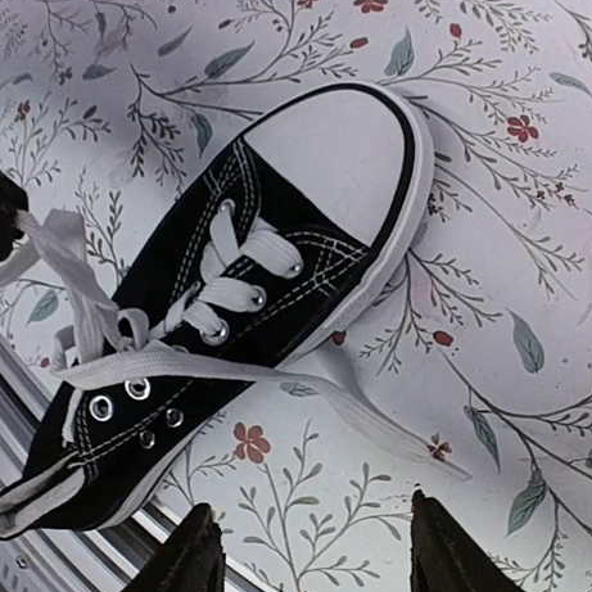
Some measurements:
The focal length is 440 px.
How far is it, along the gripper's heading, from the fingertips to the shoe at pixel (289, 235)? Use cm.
approx. 7.6 cm
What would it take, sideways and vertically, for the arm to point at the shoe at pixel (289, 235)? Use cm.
0.8 cm left / 4.5 cm up
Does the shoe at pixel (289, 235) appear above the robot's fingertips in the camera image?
yes
